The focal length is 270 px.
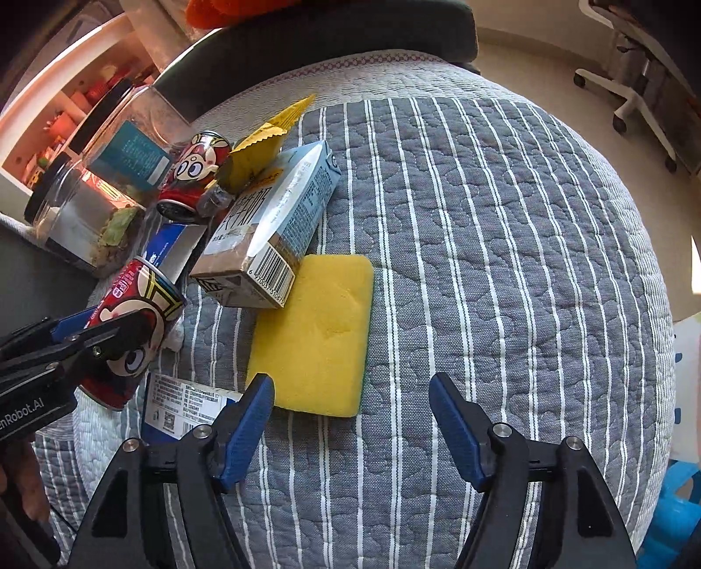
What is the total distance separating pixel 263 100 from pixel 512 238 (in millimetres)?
322

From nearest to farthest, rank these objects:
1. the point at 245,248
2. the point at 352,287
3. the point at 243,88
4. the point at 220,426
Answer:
the point at 220,426, the point at 245,248, the point at 352,287, the point at 243,88

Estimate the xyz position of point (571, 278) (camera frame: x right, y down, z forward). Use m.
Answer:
(0.147, -0.019, 0.136)

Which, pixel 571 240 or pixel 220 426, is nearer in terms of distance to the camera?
pixel 220 426

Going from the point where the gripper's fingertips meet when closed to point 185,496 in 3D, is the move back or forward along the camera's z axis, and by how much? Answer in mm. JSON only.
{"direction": "back", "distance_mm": 84}

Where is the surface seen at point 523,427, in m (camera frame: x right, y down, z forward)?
(0.100, 0.070, 0.123)

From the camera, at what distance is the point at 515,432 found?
6.9 centimetres

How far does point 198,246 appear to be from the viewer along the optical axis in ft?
0.68

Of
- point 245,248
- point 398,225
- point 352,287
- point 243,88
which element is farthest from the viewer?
point 243,88

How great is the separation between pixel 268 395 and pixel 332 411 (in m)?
0.03

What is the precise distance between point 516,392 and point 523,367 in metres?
0.02

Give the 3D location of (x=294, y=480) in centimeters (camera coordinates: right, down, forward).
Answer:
(-3.6, 10.7, 14.0)

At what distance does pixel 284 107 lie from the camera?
23.2cm

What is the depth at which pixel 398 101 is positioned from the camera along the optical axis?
0.20m

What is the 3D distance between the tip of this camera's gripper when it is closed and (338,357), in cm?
1.4

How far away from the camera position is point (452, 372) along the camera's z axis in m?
0.14

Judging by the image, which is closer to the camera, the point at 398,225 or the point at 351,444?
the point at 351,444

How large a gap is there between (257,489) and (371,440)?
8.8 cm

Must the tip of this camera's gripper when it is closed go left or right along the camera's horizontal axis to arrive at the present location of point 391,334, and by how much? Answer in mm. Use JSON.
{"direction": "right", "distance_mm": 22}

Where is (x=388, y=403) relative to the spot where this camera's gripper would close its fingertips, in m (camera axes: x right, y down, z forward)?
(0.019, 0.018, 0.015)

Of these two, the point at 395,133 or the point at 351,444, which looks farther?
the point at 395,133

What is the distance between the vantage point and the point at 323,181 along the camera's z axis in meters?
0.16

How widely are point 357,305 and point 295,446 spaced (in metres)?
0.10

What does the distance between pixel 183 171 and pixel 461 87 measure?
28.5 centimetres

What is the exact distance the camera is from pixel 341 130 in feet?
0.66

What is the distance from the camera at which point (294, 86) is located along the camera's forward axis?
0.815 feet

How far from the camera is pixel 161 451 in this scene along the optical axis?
62 mm
